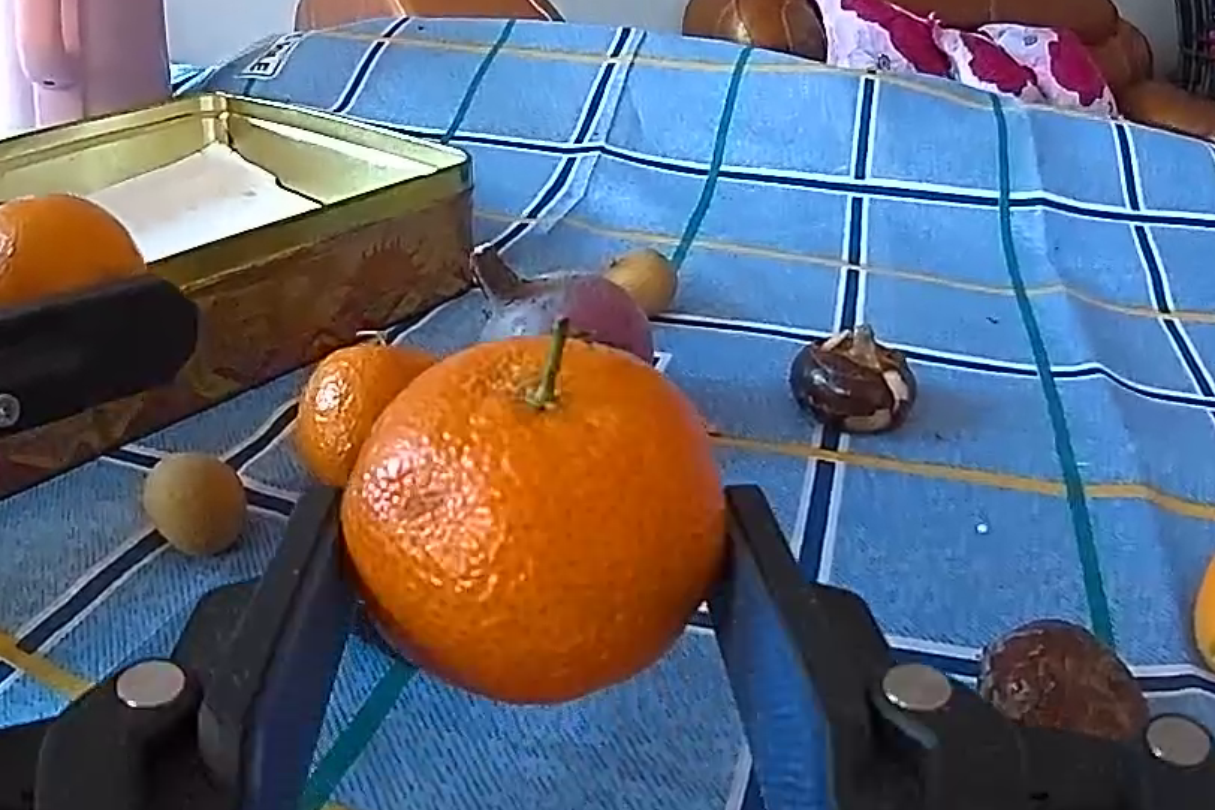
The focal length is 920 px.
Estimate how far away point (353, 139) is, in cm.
40.5
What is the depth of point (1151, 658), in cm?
16.7
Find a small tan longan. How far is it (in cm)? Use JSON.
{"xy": [196, 499], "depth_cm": 20.4}
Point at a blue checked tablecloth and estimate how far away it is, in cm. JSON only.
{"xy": [1187, 198], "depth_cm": 39.6}
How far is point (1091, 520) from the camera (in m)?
0.22
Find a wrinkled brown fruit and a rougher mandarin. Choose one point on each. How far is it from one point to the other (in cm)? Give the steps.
Wrinkled brown fruit: at (1063, 683), depth ≈ 13.9 cm
Rougher mandarin: at (530, 538), depth ≈ 9.1 cm
Difference across the image ≈ 11.3 cm
Depth difference = 13.9 − 9.1 = 4.8 cm
Total distance = √(difference across the image² + depth difference²) = √(11.3² + 4.8²) = 12.3 cm
